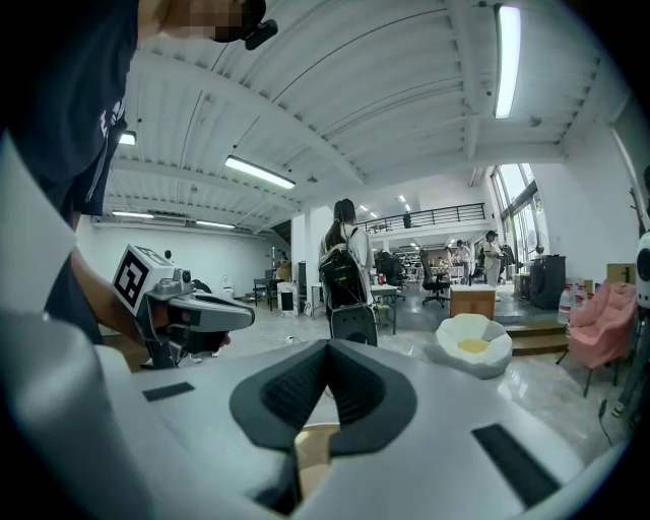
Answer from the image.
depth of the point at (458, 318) roughly 1.57 m
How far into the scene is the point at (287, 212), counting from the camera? roughly 4.24 m
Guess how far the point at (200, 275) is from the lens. roughly 4.42 m
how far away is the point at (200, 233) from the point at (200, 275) roughly 1.48 m
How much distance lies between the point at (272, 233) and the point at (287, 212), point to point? roughly 1.63 m
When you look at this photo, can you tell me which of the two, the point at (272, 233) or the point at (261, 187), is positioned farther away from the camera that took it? the point at (272, 233)
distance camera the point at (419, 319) roughly 2.31 m
